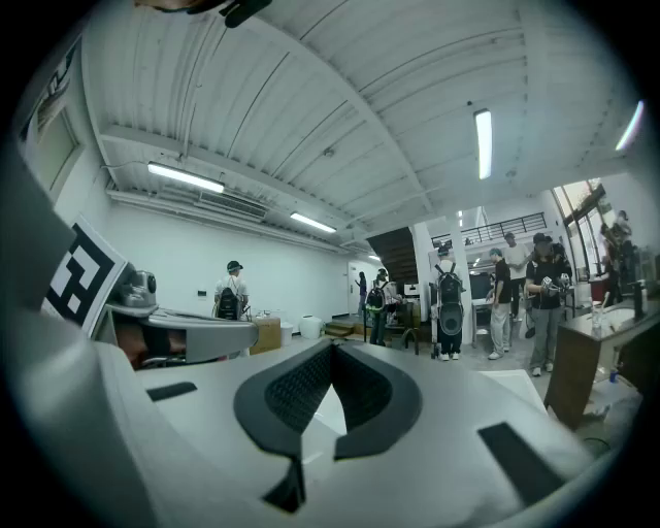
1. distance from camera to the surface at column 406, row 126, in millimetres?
approximately 1352 millimetres
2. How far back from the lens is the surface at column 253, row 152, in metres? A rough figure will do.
approximately 1.69 metres
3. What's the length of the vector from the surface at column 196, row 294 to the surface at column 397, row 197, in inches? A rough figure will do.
approximately 172 inches
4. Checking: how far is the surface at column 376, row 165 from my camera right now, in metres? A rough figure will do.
approximately 2.03 metres
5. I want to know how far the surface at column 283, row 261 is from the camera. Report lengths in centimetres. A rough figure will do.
approximately 394 centimetres
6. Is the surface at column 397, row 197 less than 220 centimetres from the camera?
no
